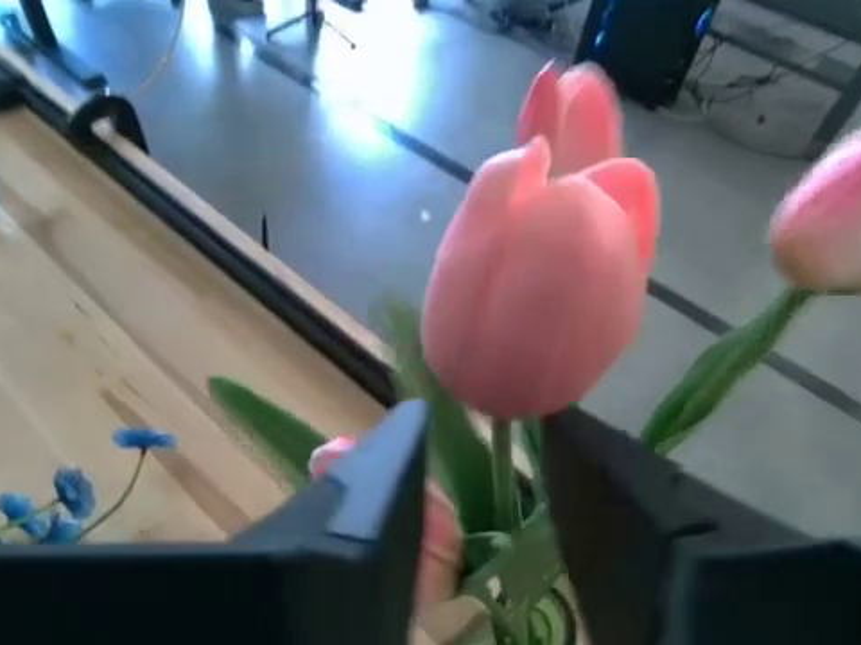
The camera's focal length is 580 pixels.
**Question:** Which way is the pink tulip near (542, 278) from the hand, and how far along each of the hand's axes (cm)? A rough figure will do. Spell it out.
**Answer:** Zero centimetres to the right, then three centimetres up, then two centimetres back.

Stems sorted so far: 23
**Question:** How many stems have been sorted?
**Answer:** 23 stems

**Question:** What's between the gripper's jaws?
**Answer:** A green flower stem, not clearly gripped

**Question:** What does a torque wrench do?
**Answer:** It tightens a bolt or nut to a set torque.

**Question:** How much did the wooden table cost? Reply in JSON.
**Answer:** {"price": null, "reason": "can't tell from the photo"}

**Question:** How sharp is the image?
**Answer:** The image is rather soft, with the gripper and background blurry.

